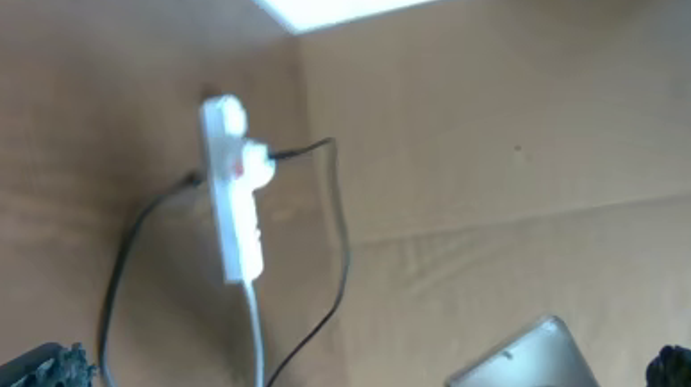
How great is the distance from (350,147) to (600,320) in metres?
0.514

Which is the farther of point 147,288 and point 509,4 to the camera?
point 509,4

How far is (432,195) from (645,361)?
43.3 cm

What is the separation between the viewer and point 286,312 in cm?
81.3

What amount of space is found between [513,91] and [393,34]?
9.31 inches

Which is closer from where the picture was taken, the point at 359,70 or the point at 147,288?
the point at 147,288

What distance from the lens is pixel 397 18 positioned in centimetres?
103.2

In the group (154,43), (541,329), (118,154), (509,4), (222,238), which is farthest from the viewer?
(509,4)

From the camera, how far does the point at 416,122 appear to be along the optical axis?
3.357ft

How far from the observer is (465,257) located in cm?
99.6

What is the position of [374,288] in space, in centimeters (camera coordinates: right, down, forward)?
(5.1, 16.6, 103.3)

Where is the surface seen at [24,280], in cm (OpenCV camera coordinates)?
(-20.2, 5.5, 37.3)

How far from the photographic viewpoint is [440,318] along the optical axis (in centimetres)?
100.3

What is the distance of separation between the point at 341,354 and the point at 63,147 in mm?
718

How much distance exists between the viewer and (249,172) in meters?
0.631

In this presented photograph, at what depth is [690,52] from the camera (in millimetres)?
904

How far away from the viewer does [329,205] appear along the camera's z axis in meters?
1.059

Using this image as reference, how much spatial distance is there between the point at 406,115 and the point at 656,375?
0.952m

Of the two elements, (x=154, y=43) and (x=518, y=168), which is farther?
(x=518, y=168)

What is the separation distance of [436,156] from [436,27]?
0.228 m

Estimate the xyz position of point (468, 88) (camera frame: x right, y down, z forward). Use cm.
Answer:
(21.5, -18.4, 99.9)

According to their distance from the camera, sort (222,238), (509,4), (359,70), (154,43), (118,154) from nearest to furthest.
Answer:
(118,154) → (154,43) → (222,238) → (509,4) → (359,70)

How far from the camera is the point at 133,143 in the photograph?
513 millimetres
